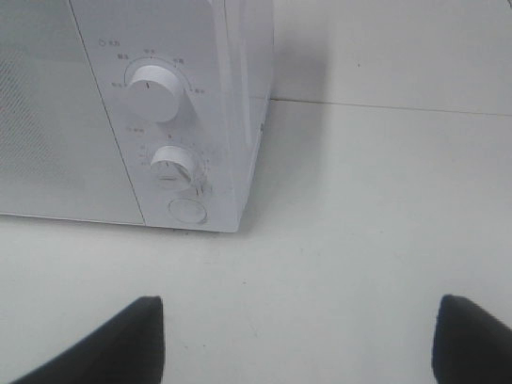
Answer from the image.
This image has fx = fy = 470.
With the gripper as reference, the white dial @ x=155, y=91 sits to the left.
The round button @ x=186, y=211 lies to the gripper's left.
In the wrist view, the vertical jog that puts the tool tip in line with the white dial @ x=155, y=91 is thirty-one millimetres up.
